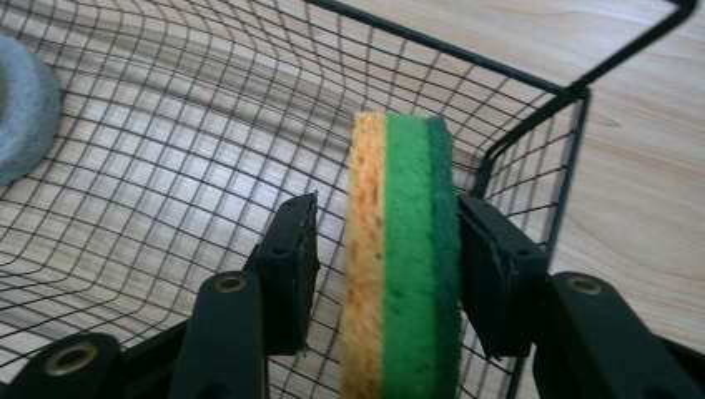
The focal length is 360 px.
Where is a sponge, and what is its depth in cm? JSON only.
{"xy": [30, 95], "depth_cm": 17.3}
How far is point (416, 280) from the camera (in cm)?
7.8
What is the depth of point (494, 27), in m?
0.21
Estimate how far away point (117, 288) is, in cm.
17.4
